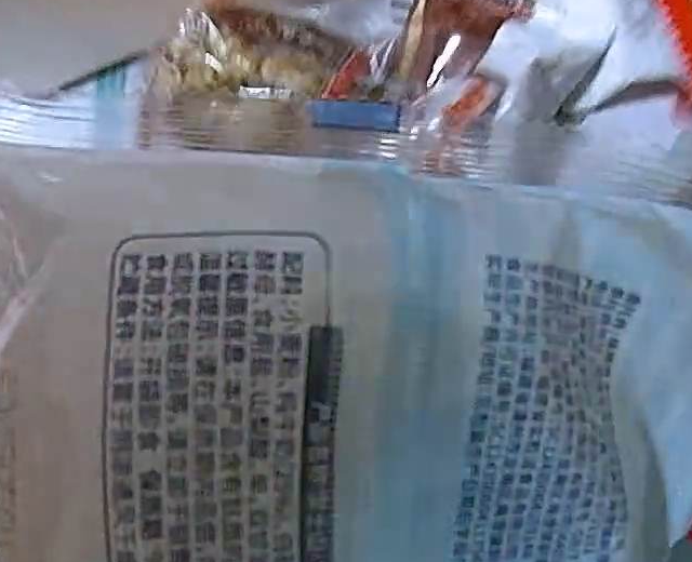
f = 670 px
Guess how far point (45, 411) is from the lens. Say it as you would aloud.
three inches
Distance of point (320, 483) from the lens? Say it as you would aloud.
three inches
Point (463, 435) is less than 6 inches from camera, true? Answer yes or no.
yes
